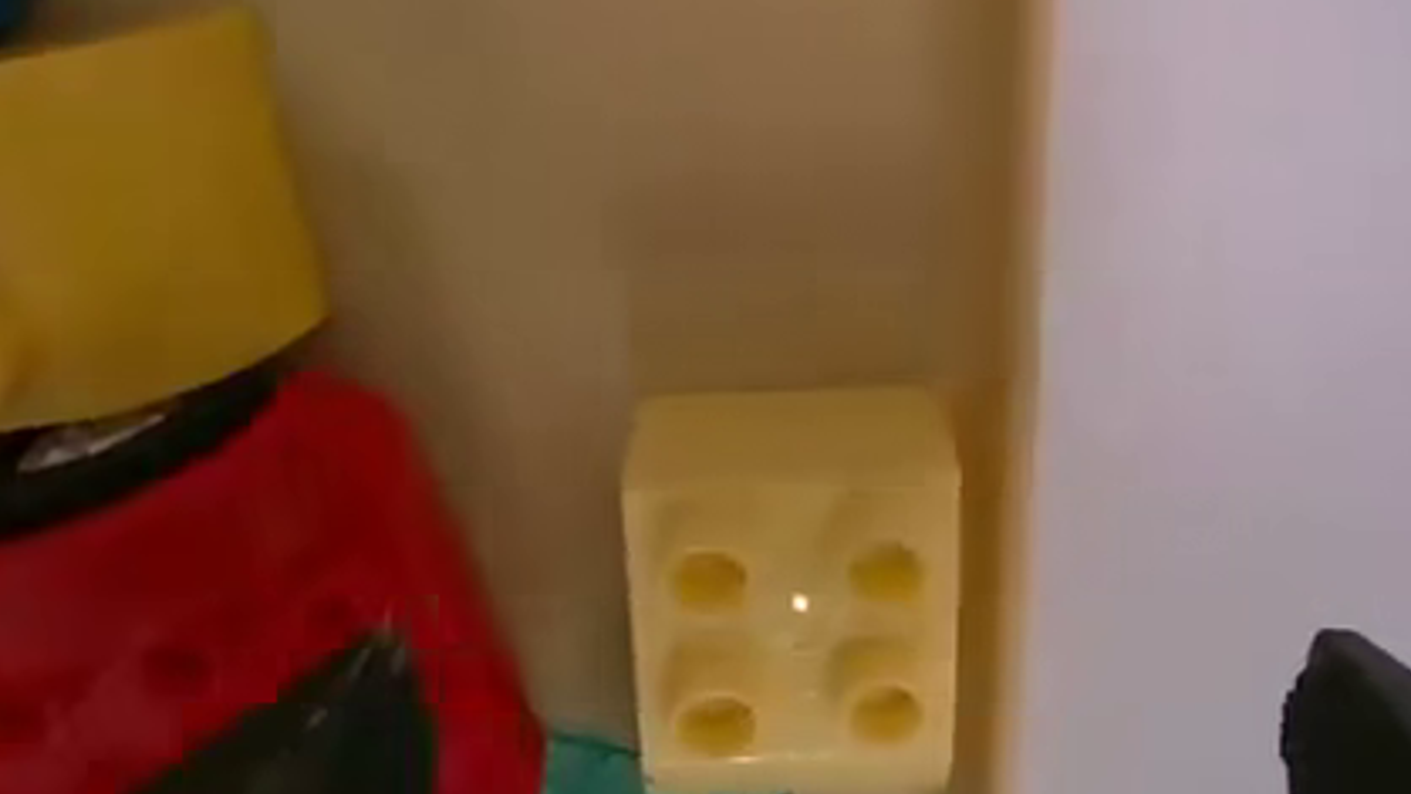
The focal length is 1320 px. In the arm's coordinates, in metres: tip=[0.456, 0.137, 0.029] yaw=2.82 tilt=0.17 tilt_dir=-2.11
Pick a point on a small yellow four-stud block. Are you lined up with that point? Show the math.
Small yellow four-stud block: pixel (791, 592)
Spot straight below the gripper: (838, 494)
Gap right in the picture: about -0.005 m
Gap up in the picture: about -0.010 m
Picture right, in the arm's axes = (cos(yaw), sin(yaw)) = (cos(2.82), sin(2.82)) = (-0.949, 0.316)
Picture up, in the arm's axes = (-sin(yaw), cos(yaw)) = (-0.316, -0.949)
Move = gap right * picture right + gap up * picture up = -0.005 * (-0.949, 0.316) + (-0.010) * (-0.316, -0.949) = (0.008, 0.008) m
Target = tip + move = (0.456, 0.137) + (0.008, 0.008) = (0.464, 0.145) m
Distance to move = sqrt(0.008^2 + 0.008^2) = 0.011 m
Lined up (within 0.02 m)? 0.011 < 0.02, so yes
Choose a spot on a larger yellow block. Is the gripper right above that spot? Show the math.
Larger yellow block: pixel (5, 238)
Spot straight below the gripper: (838, 494)
Gap right in the picture: about -0.069 m
Gap up in the picture: about 0.030 m
Picture right, in the arm's axes = (cos(yaw), sin(yaw)) = (cos(2.82), sin(2.82)) = (-0.949, 0.316)
Picture up, in the arm's axes = (-sin(yaw), cos(yaw)) = (-0.316, -0.949)
Move = gap right * picture right + gap up * picture up = -0.069 * (-0.949, 0.316) + 0.030 * (-0.316, -0.949) = (0.056, -0.050) m
Target = tip + move = (0.456, 0.137) + (0.056, -0.050) = (0.512, 0.087) m
Distance to move = sqrt(0.056^2 + (-0.050)^2) = 0.075 m
Lined up (within 0.02 m)? 0.075 >= 0.02, so no
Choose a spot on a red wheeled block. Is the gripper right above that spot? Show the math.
Red wheeled block: pixel (113, 690)
Spot straight below the gripper: (838, 494)
Gap right in the picture: about -0.064 m
Gap up in the picture: about -0.011 m
Picture right, in the arm's axes = (cos(yaw), sin(yaw)) = (cos(2.82), sin(2.82)) = (-0.949, 0.316)
Picture up, in the arm's axes = (-sin(yaw), cos(yaw)) = (-0.316, -0.949)
Move = gap right * picture right + gap up * picture up = -0.064 * (-0.949, 0.316) + (-0.011) * (-0.316, -0.949) = (0.064, -0.010) m
Target = tip + move = (0.456, 0.137) + (0.064, -0.010) = (0.520, 0.127) m
Distance to move = sqrt(0.064^2 + (-0.010)^2) = 0.065 m
Lined up (within 0.02 m)? 0.065 >= 0.02, so no
